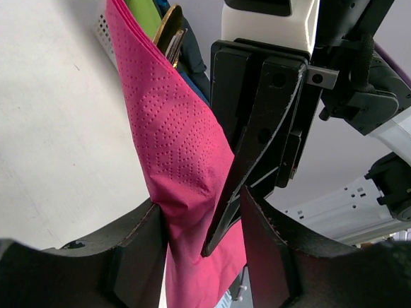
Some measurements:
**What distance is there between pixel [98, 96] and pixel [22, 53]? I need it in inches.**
5 inches.

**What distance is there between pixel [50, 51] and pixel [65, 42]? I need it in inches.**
2 inches.

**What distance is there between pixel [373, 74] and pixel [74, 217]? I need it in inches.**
15 inches.

